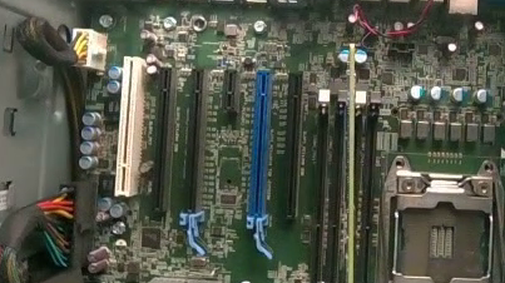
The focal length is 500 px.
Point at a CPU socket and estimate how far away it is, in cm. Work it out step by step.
Pixel: (440, 219)
Edges: (383, 237), (495, 243)
Size in the image = sqrt((495 - 383)**2 + (243 - 237)**2) = 112 px
True size ~ 6.9 cm
Distance from the camera = focal length * true size / size in the image = 500 * 6.9 / 112 = 30.8 cm
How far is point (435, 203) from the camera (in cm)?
30.1
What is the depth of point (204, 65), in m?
0.315
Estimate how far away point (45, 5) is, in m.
0.281
